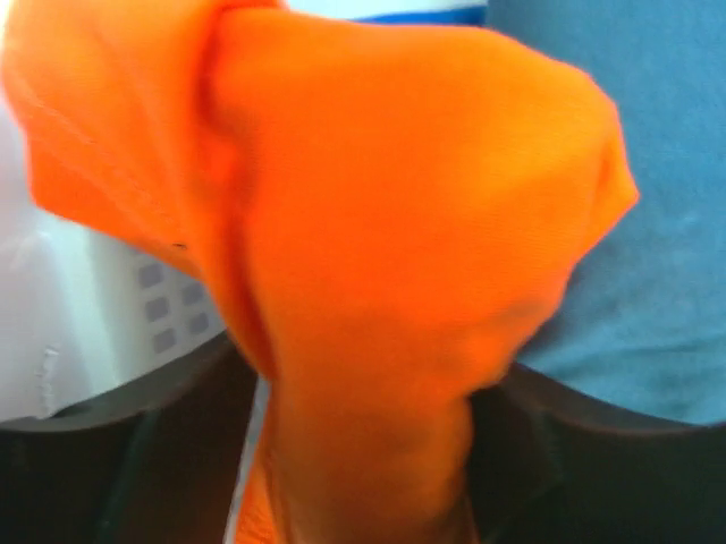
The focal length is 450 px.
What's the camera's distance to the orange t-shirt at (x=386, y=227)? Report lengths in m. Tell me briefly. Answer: That's 0.072 metres.
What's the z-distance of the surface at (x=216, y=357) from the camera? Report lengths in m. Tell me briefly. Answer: 0.107 metres.
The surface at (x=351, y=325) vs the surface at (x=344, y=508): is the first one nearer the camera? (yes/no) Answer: yes
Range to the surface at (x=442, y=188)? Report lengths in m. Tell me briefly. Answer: The surface at (x=442, y=188) sits about 0.070 metres away.
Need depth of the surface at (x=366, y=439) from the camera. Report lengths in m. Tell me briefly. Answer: Roughly 0.085 metres.
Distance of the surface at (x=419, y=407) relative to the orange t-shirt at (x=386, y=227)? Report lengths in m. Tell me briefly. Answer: Estimated: 0.034 metres.
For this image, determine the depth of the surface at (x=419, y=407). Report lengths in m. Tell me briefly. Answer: 0.082 metres or so.
